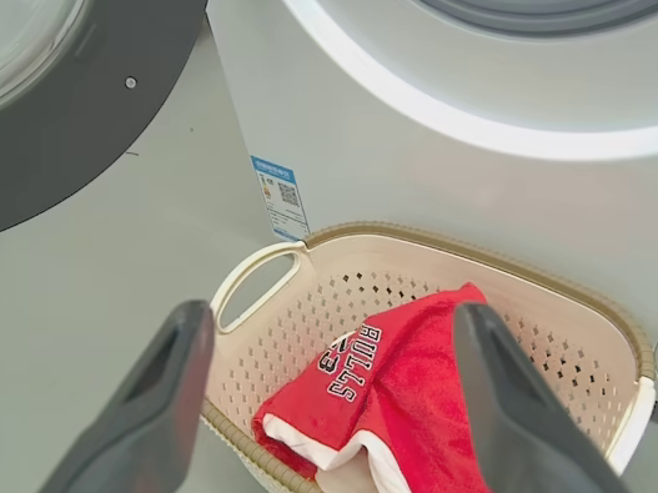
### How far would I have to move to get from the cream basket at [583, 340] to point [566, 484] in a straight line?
38.5 cm

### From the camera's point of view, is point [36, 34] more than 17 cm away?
yes

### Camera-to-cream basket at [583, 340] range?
It's about 42.5 cm away.

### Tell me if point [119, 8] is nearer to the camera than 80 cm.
yes

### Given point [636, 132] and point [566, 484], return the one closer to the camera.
It looks like point [566, 484] is nearer.

